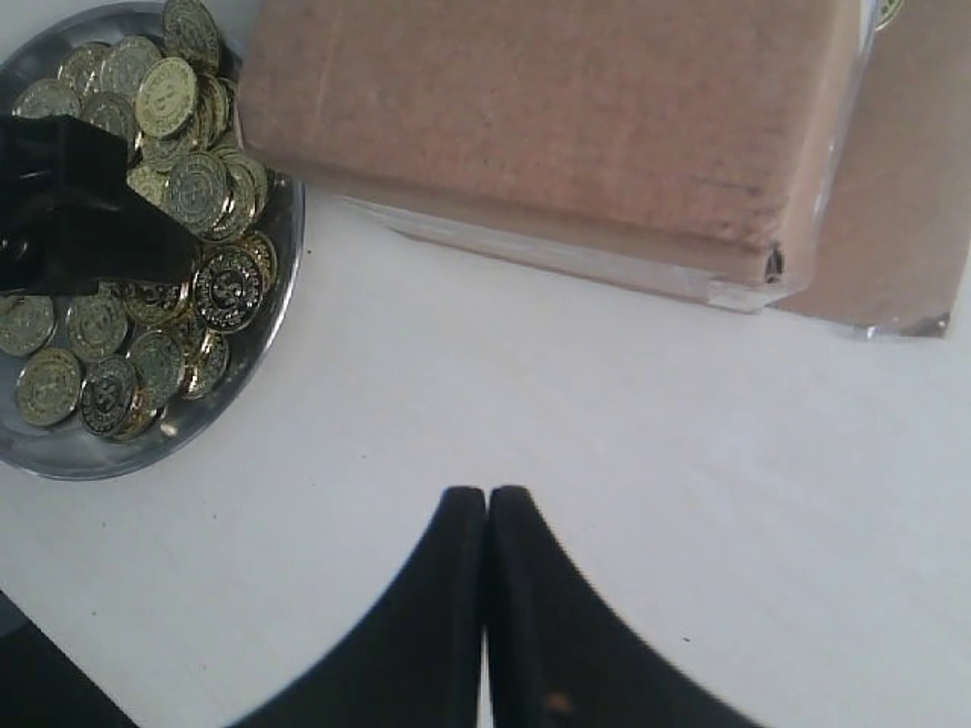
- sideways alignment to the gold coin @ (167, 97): 5 inches left
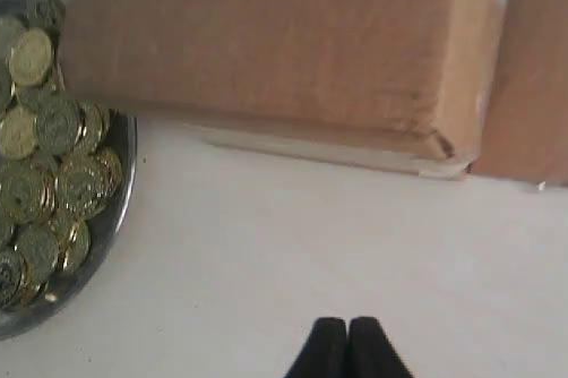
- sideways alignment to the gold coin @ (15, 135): 7 inches left
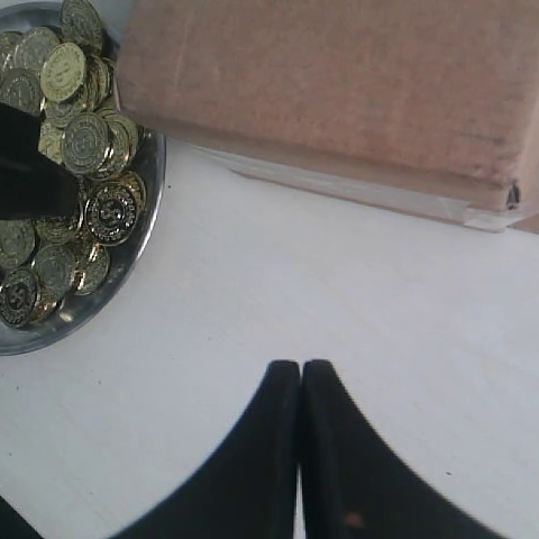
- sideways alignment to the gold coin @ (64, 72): 5 inches left
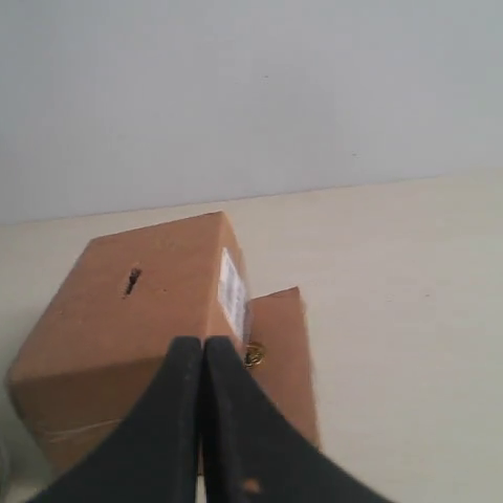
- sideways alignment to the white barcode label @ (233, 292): 1 inch right
